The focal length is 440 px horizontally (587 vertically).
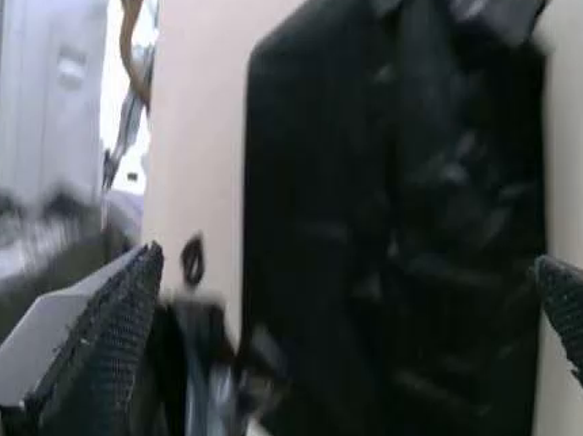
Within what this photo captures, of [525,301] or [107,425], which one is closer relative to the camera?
[107,425]

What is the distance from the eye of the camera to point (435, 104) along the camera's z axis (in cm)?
40.6

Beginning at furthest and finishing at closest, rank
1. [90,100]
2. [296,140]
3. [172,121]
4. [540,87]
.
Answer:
[90,100]
[172,121]
[296,140]
[540,87]

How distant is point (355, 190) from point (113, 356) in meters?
0.39

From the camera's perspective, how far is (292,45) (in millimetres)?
480

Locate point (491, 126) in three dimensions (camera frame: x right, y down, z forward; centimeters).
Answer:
(16.2, -5.5, 35.8)

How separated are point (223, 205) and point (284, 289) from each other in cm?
21.9

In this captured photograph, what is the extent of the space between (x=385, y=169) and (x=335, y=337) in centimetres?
14.9

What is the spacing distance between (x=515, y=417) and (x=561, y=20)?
0.812 feet

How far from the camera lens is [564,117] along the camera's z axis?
36.6 cm

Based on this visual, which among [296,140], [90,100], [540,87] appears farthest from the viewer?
[90,100]

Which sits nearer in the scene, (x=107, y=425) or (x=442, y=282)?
(x=107, y=425)

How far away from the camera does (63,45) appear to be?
134.2 centimetres

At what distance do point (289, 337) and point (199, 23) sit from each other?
1.489ft

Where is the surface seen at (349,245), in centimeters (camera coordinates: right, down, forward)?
(6.1, 2.3, 46.7)

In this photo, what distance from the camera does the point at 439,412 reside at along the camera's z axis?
38.1cm

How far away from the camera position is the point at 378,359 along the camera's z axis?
0.45 meters

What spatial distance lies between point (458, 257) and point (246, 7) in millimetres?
443

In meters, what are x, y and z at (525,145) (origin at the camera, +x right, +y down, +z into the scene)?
(0.176, -0.041, 0.333)

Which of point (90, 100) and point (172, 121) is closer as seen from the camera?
point (172, 121)

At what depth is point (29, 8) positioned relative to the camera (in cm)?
127.3

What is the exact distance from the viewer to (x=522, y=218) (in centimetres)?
33.5

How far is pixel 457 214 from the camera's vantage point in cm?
38.1
